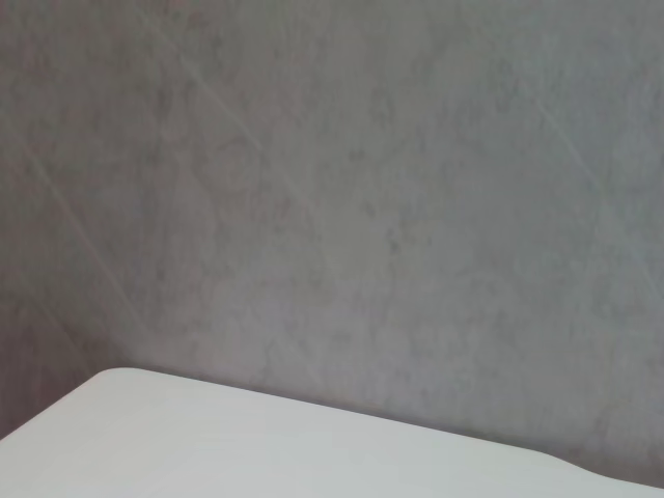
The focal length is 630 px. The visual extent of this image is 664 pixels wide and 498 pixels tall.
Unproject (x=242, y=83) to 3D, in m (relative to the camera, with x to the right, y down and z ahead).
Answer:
(-0.071, -0.144, 0.541)

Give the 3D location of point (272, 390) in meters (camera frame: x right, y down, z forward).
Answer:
(-0.048, 0.126, 0.572)

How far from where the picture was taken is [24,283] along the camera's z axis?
0.603m

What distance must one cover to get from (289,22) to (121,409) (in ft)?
1.122

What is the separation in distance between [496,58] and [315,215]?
192 millimetres

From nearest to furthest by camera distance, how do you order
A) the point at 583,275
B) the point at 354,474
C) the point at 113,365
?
the point at 354,474
the point at 583,275
the point at 113,365

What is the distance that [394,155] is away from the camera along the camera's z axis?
0.525m

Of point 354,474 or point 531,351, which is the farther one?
point 531,351

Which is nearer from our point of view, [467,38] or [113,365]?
[467,38]

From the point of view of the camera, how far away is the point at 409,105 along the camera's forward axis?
1.699 feet

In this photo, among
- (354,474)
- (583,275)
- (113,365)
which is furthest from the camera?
(113,365)

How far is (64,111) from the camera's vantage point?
571 millimetres

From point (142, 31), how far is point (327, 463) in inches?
15.32

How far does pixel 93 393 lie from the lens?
524mm

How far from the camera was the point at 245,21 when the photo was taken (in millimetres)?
533

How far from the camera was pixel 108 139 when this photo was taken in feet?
1.864

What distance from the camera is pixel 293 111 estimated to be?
0.536m

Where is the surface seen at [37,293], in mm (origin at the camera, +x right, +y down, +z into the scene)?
(-271, 39, 602)

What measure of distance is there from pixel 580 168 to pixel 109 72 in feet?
1.329

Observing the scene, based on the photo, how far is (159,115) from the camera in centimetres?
55.7

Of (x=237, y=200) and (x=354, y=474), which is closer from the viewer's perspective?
(x=354, y=474)

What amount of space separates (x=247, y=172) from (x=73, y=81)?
0.582 ft

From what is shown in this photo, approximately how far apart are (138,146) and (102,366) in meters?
0.211
